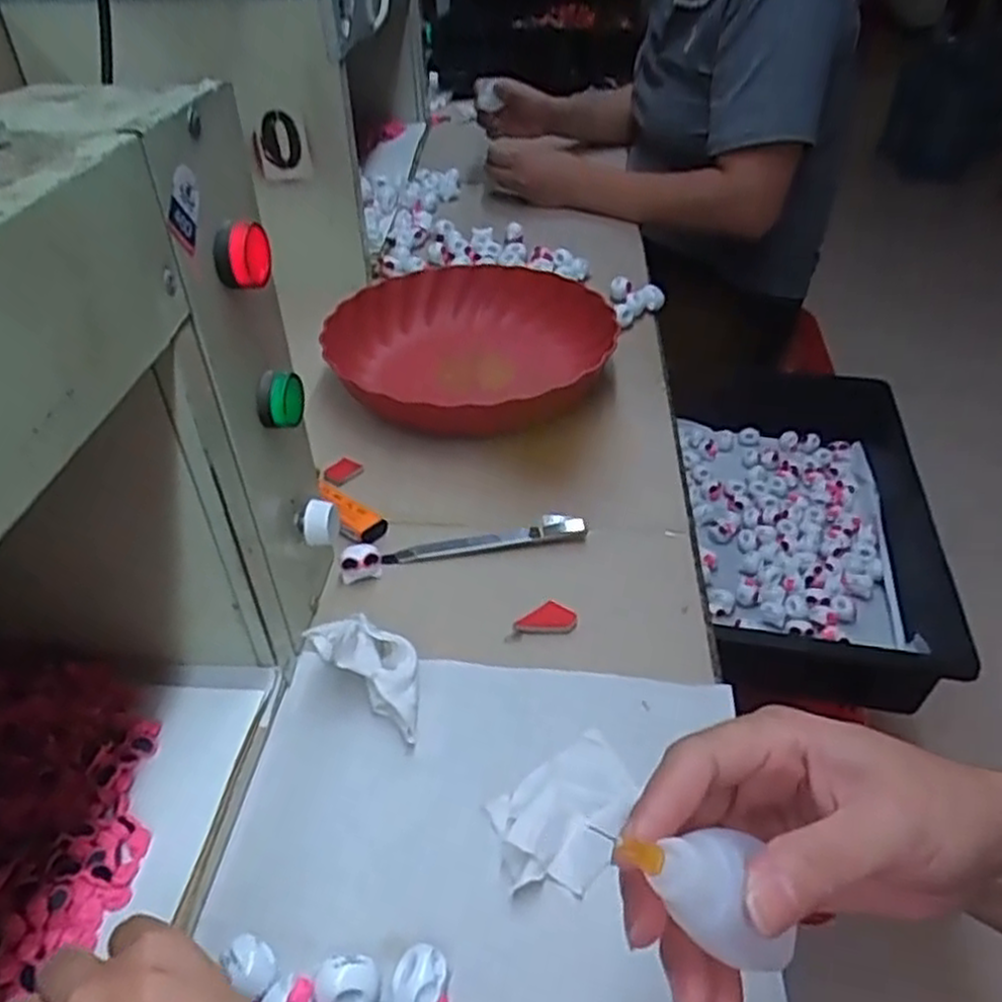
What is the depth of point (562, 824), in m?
0.358
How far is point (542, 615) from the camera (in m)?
0.462
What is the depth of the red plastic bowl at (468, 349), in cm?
68.3
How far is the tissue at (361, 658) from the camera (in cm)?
41.7
